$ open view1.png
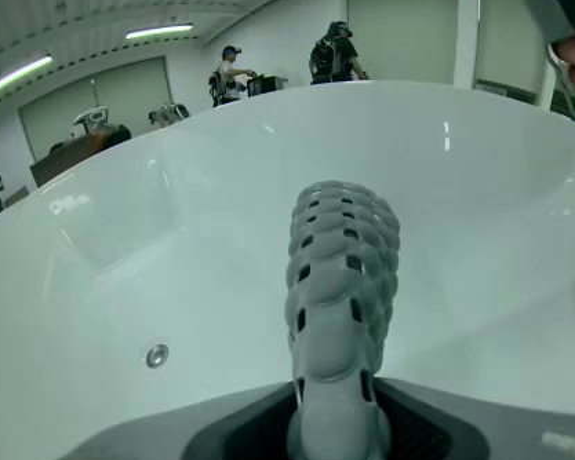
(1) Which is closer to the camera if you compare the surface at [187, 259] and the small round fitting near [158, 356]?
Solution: small round fitting near [158, 356]
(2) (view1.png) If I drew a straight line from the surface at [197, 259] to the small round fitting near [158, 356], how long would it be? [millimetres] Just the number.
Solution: 362
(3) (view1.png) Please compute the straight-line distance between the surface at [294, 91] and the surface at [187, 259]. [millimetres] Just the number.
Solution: 642
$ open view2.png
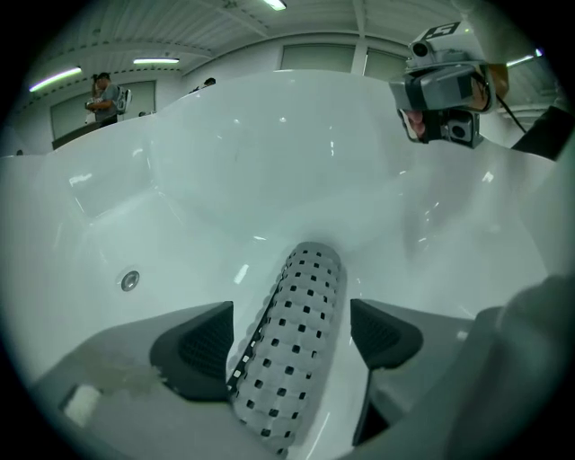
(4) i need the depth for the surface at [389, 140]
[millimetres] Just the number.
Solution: 221
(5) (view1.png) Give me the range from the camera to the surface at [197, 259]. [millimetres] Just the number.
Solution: 737
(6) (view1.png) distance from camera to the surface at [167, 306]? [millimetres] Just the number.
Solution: 572
